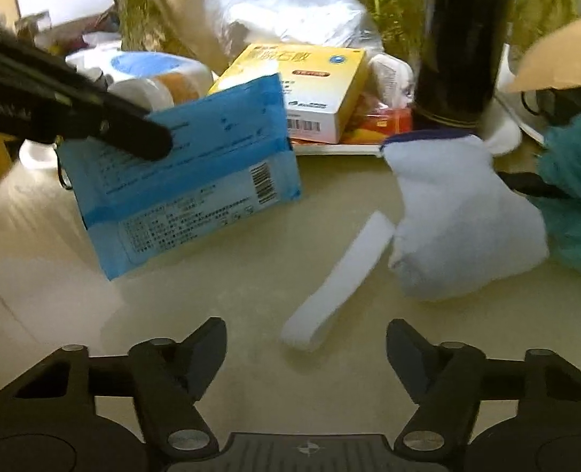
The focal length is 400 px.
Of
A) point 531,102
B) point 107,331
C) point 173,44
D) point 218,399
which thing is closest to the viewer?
point 218,399

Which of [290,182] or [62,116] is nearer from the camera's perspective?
[62,116]

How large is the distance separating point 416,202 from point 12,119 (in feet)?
0.581

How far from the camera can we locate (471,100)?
264mm

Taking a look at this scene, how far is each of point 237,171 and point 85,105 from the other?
3.84 inches

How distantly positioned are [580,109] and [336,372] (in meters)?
0.253

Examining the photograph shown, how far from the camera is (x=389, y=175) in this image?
0.859 ft

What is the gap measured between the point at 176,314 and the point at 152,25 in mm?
333

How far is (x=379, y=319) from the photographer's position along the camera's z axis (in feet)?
0.600

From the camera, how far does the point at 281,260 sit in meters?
0.213

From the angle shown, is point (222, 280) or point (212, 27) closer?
point (222, 280)

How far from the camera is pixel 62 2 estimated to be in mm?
810

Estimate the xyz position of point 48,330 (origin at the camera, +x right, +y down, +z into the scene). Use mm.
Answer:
(-131, 51, 185)

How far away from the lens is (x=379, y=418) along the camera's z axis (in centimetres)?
14.9

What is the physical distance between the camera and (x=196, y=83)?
0.988ft

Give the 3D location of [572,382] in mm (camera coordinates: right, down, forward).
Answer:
(61, 32, 68)

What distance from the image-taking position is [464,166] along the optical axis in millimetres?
188

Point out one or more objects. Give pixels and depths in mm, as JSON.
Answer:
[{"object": "worktop", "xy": [45, 286], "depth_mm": 205}, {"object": "blue wipes pack", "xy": [185, 174], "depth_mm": 208}]
